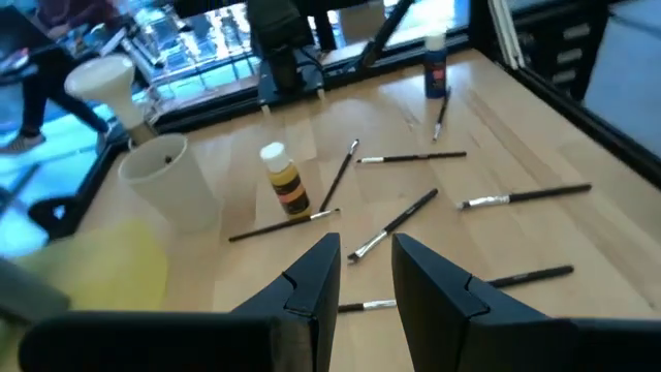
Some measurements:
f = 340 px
**Describe the move, relative to the hand, that would put the fingertips at the silver ferrule at x=384, y=304.
[1] left 1.5 in / up 6.0 in / forward 6.3 in
[2] left 1.5 in / down 6.0 in / forward 6.3 in
[3] right 1.5 in / up 6.0 in / forward 6.3 in
[4] right 1.5 in / down 6.0 in / forward 6.3 in**
[4] right 1.5 in / down 6.0 in / forward 6.3 in

**What side-to-side motion aligns the claw with the bottle at x=283, y=172?
[1] left 2.6 in
[2] right 2.6 in**
[1] left 2.6 in

**What is the remaining forward travel for the fingers to reach the bottle at x=283, y=172?
[1] 4.9 in
[2] 10.0 in**
[2] 10.0 in

